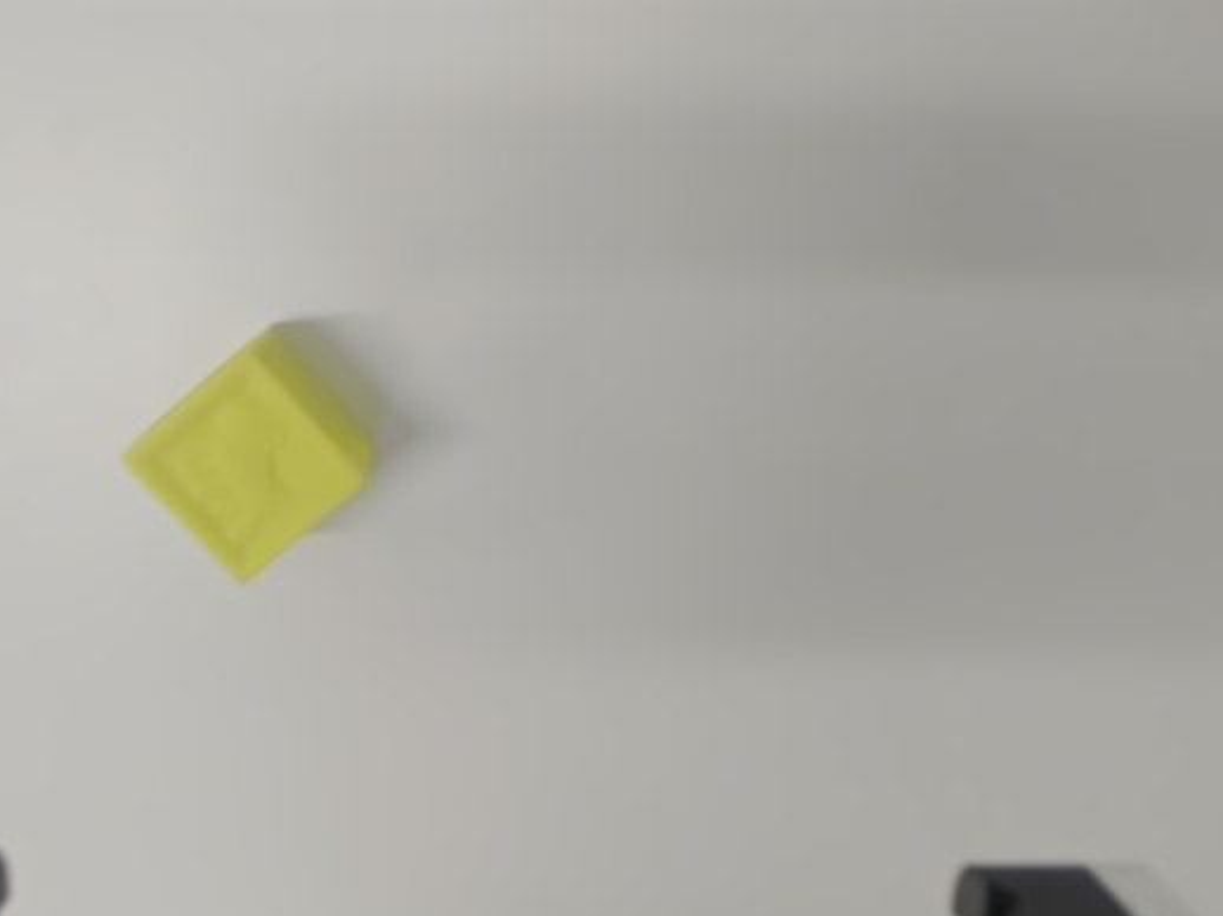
is the small yellow cube over 140 millimetres wide
Yes or no?

No

What's the camera depth reading for the small yellow cube? I need it in mm. Tell me briefly.

369 millimetres.

